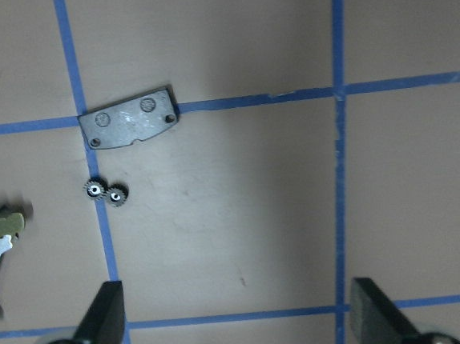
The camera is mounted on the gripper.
Euclidean distance, fingertips → the small dark toothed bearing gear at x=117, y=192? Give it in cm. Answer in JSON. Answer: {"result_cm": 22.9}
